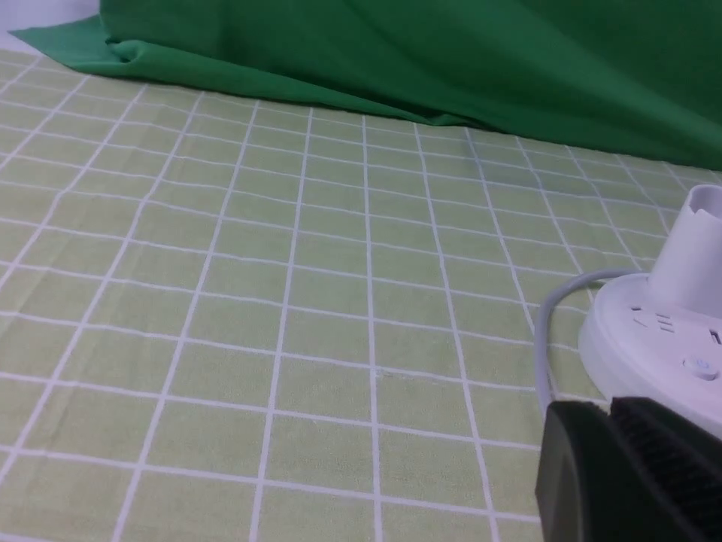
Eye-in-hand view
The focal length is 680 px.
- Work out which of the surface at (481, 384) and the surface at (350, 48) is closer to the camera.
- The surface at (481, 384).
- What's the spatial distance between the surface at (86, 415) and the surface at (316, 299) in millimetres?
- ~139 millimeters.
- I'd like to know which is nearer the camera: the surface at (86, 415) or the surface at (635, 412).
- The surface at (635, 412).
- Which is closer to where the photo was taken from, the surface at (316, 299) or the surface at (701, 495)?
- The surface at (701, 495).
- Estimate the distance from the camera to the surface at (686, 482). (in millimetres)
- ~93 millimeters.
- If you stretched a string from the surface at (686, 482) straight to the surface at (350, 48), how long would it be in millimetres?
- ~577 millimeters.
